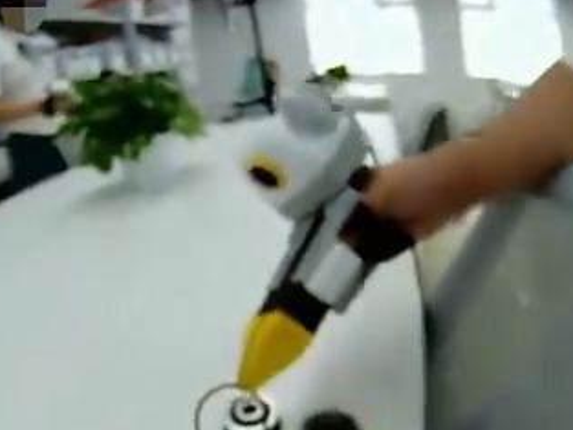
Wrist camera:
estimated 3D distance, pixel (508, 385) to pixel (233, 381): 22.6cm
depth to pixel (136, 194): 88.4cm
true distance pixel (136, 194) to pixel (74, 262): 35.8cm
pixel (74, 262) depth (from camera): 55.0cm
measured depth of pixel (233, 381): 30.5cm
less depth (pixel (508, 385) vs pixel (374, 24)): Pixel (508, 385)
